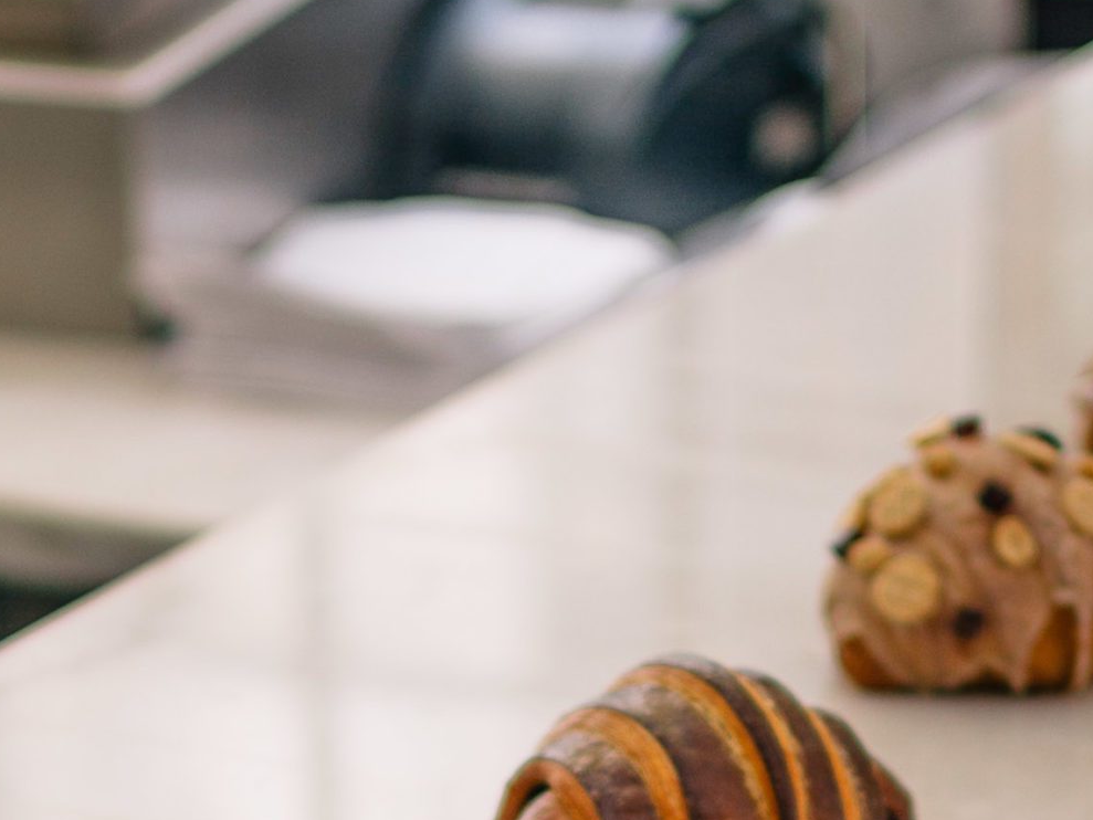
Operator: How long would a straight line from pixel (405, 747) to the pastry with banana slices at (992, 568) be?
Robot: Roughly 0.20 m.
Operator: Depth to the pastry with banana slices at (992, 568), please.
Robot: Roughly 1.39 m.
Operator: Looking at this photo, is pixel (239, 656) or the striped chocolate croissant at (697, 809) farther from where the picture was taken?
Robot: Pixel (239, 656).
